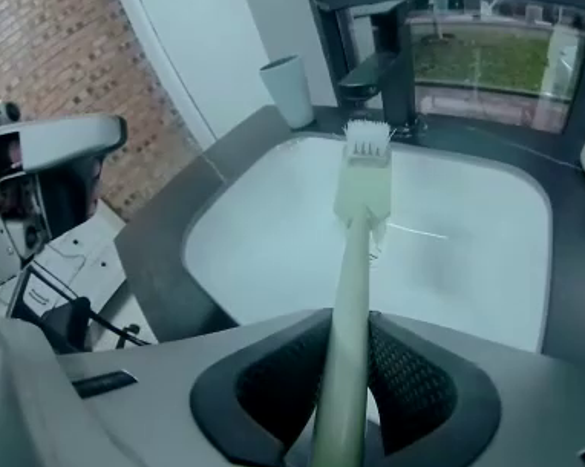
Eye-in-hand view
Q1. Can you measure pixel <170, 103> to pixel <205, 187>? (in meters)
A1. Approximately 2.614 m

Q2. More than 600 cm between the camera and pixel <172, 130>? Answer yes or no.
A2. No

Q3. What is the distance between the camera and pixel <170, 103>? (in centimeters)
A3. Approximately 235.1 cm

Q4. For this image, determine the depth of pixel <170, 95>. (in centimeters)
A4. Approximately 223.8 cm

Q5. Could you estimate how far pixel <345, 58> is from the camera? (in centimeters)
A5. Approximately 89.6 cm

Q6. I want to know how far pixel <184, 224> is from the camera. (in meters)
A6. Approximately 0.436 m

